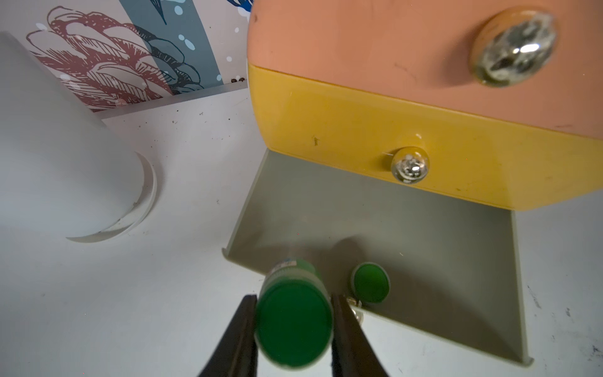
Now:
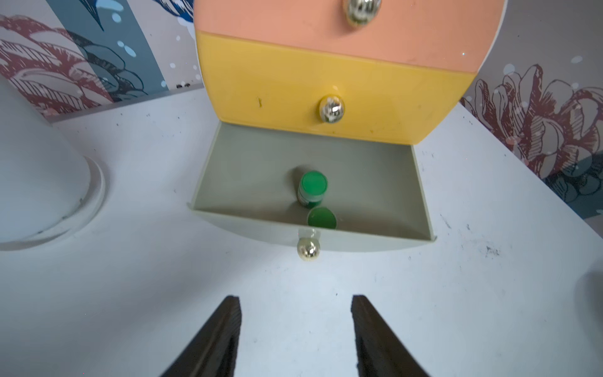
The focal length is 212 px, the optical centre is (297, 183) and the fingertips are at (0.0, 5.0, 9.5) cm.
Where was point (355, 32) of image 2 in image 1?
[474, 83]
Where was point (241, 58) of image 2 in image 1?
[299, 97]
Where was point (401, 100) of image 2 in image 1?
[519, 166]
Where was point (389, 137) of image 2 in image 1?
[483, 198]
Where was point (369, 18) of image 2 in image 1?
[515, 79]
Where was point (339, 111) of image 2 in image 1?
[421, 171]
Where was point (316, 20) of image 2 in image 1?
[415, 66]
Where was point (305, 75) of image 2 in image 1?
[381, 123]
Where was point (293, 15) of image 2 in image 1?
[380, 56]
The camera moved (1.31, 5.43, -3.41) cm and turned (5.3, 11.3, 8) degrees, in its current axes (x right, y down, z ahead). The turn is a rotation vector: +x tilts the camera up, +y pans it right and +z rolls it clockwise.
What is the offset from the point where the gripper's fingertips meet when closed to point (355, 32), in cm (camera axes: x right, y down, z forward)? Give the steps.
In image 1: (474, 83)
Lens distortion: small, but non-square pixels can throw off triangulation
Depth ≈ 14.4 cm
Right of the camera ≈ 3.9 cm
Down from the camera ≈ -9.6 cm
From the fingertips = (right, down, depth) − fingertips = (3.9, -9.6, 14.4) − (0.0, 5.0, 9.5) = (3.9, -14.6, 4.9) cm
Between the fingers? no
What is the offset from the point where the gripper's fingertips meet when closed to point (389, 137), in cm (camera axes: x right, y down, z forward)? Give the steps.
In image 1: (483, 198)
Lens distortion: small
Without the rotation = (483, 198) rotated by (-5.3, -11.3, -8) degrees = (421, 194)
Shift in y = 194 − 137 = 57 px
Pixels from centre = 194 − 183 = 11 px
Depth = (focal length × move down − pixels from centre × move ahead) ÷ shift = (212 × 5.43 − 11 × (-3.41)) ÷ 57 = (1151.16 − (-37.51)) ÷ 57 = 1188.67 ÷ 57 = 20.9 cm
Right of the camera ≈ 9.1 cm
Down from the camera ≈ -4.3 cm
From the fingertips = (right, down, depth) − fingertips = (9.1, -4.3, 20.9) − (0.0, 5.0, 9.5) = (9.1, -9.3, 11.4) cm
Between the fingers? no
